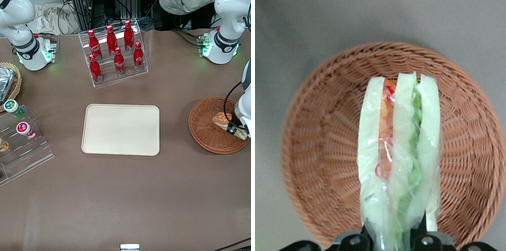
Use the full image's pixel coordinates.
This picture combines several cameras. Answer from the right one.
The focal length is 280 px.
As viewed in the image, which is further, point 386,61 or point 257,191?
point 257,191

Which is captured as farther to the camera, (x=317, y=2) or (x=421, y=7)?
(x=317, y=2)

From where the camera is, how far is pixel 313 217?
0.402 meters

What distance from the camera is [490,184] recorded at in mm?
315

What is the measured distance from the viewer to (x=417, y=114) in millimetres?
137

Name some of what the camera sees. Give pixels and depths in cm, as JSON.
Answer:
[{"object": "sandwich", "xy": [399, 156], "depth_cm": 12.9}, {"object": "round reddish-brown basket", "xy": [329, 142], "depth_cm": 41.9}]

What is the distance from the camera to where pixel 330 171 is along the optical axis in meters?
0.425

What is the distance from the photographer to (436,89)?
0.142m

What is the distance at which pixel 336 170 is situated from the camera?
0.420m

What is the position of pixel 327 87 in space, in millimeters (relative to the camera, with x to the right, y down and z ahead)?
(-68, -49, 383)

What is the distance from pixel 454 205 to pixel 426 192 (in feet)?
0.880

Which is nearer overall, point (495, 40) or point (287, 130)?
point (495, 40)

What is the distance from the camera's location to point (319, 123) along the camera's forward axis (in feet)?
1.363

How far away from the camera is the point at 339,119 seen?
0.411 metres

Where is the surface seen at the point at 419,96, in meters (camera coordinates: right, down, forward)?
(0.020, -0.015, 0.141)

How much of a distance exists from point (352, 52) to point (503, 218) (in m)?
0.292

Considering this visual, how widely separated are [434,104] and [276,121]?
378 mm
